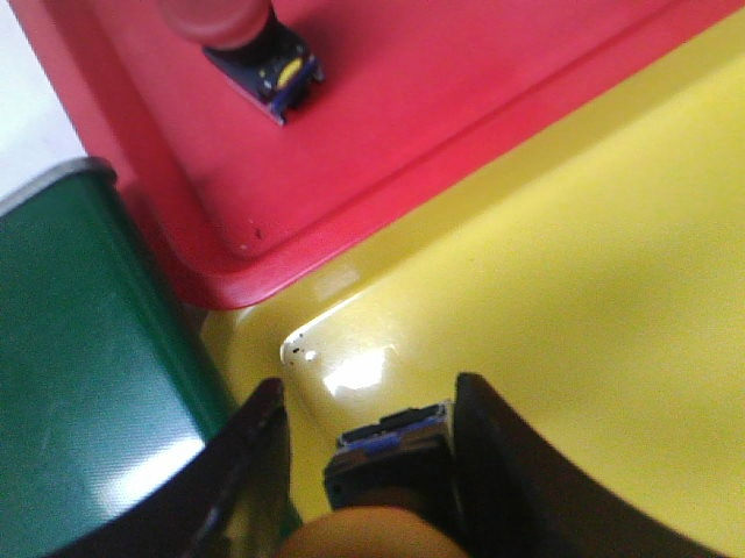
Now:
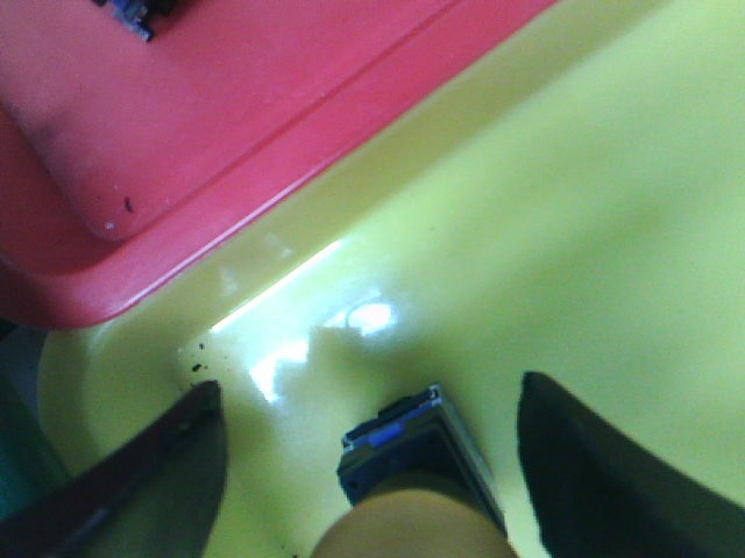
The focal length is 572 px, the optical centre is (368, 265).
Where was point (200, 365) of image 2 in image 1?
[299, 349]
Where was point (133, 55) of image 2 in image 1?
[270, 134]
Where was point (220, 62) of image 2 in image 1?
[330, 142]
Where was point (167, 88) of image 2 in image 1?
[291, 157]
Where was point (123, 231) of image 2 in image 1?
[254, 251]
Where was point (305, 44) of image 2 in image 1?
[390, 133]
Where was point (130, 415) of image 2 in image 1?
[257, 373]
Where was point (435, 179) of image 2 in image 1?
[476, 229]
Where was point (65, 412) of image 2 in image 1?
[222, 361]
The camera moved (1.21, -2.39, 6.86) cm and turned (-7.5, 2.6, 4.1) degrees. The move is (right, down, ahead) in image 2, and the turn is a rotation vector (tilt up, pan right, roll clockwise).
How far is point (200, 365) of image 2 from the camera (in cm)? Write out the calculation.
Same point in image 1: (299, 349)
Lens distortion: small
Without the rotation = (299, 349) rotated by (7.5, -2.6, -4.1) degrees = (277, 279)
Shift in y = 279 - 365 = -86 px
Pixels from centre = 279 - 265 = 14 px
Depth = (focal length * move down - pixels from centre * move ahead) / shift = (572 * (-2.39) - 14 * 6.86) / (-86) = (-1367.08 - 96.04) / (-86) = -1463.12 / (-86) = 17.0 cm
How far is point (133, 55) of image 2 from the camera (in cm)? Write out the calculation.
Same point in image 1: (270, 134)
Lens distortion: small
Without the rotation = (270, 134) rotated by (7.5, -2.6, -4.1) degrees = (226, 59)
Shift in x = 226 - 133 = 93 px
Pixels from centre = 226 - 368 = -142 px
Depth = (focal length * move right - pixels from centre * move ahead) / shift = (572 * 1.21 - (-142) * 6.86) / 93 = (692.12 - (-974.12)) / 93 = 1666.24 / 93 = 17.9 cm
